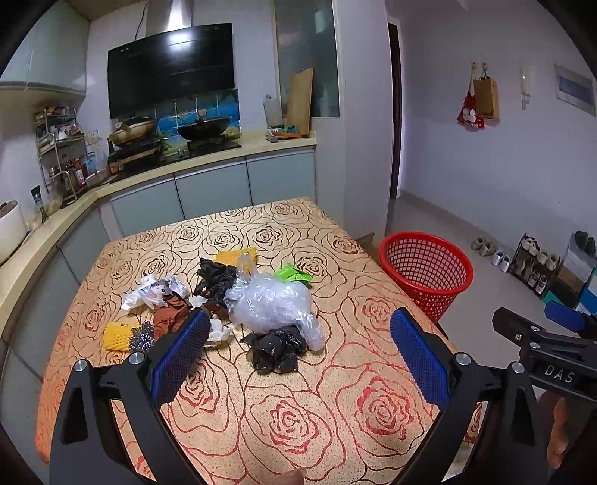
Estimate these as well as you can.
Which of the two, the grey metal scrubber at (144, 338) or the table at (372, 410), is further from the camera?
The grey metal scrubber
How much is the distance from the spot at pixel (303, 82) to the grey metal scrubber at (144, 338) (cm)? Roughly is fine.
131 centimeters
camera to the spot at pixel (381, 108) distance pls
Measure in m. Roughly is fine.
0.91 meters
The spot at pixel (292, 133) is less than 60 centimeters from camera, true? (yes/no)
No
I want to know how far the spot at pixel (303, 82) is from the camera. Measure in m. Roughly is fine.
1.02 meters
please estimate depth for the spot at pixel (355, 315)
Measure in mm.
302 millimeters
